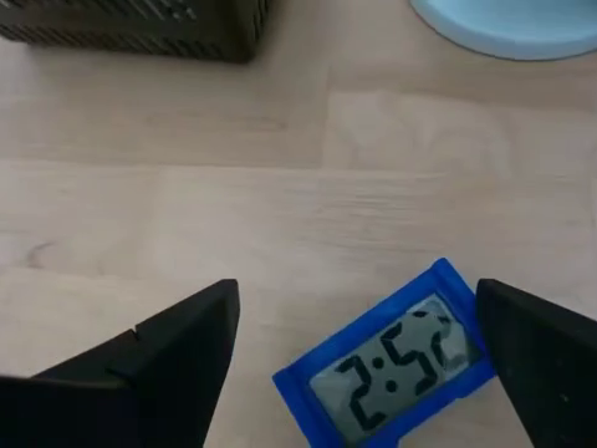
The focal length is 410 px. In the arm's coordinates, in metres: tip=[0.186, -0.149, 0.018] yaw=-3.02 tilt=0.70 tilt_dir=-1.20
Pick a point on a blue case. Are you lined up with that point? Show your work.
Blue case: pixel (438, 281)
Spot straight below the gripper: (365, 307)
Offset right in the picture ≈ 0.022 m
Offset up in the picture ≈ 0.004 m
Picture right, in the arm's axes = (cos(yaw), sin(yaw)) = (cos(-3.02), sin(-3.02)) = (-0.993, -0.121)
Picture up, in the arm's axes = (-sin(yaw), cos(yaw)) = (0.121, -0.993)
Move = offset right × picture right + offset up × picture up = 0.022 × (-0.993, -0.121) + 0.004 × (0.121, -0.993) = (-0.021, -0.007) m
Target = tip + move = (0.186, -0.149) + (-0.021, -0.007) = (0.165, -0.156) m
Length of the move = √((-0.021)² + (-0.007)²) = 0.022 m
Lined up (within 0.02 m)? 0.022 ≥ 0.02, so no
